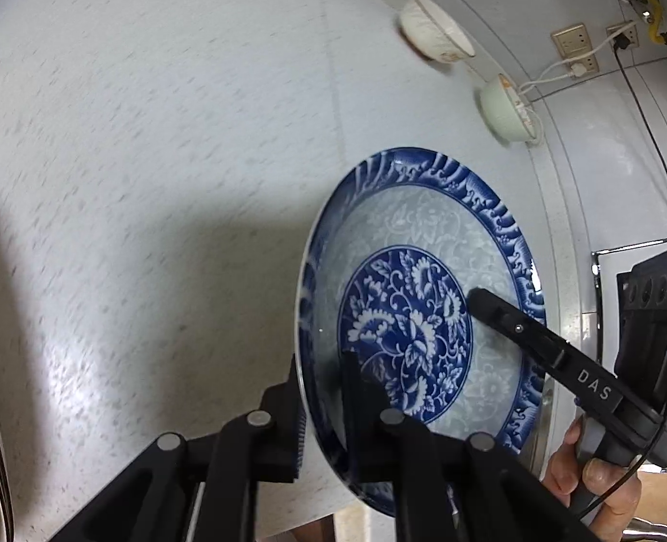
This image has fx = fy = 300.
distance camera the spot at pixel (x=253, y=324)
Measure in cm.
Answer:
17.5 cm
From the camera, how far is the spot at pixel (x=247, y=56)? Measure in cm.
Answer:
18.6 cm
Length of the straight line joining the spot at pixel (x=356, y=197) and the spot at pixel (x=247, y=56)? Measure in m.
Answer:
0.169 m
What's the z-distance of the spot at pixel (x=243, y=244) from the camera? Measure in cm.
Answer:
17.6 cm
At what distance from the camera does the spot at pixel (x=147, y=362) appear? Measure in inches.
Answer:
5.4 in
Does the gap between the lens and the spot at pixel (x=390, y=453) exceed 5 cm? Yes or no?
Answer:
yes
